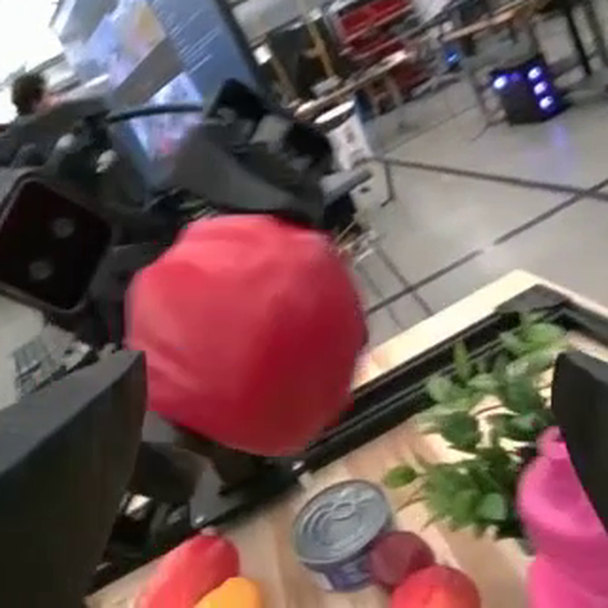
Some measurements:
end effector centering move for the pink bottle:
Right 3.5 in, down 4.7 in
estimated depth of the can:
19.5 in
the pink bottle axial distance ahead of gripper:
2.7 in
